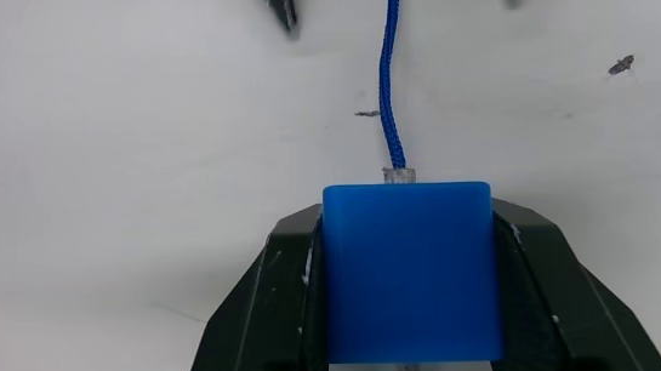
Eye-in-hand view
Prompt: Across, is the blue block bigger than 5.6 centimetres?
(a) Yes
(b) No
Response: b

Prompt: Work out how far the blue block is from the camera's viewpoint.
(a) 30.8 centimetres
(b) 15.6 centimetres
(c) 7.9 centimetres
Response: c

